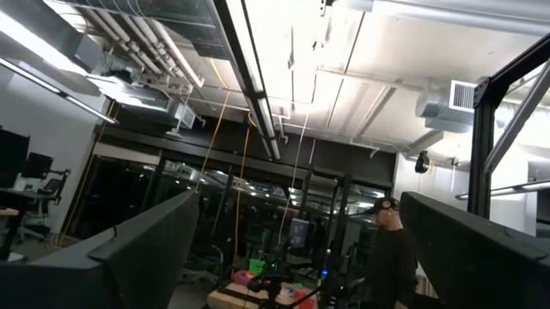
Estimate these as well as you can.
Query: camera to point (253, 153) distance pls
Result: 16.7 feet.
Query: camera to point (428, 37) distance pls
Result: 7.5 feet.
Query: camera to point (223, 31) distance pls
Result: 5.0 feet.
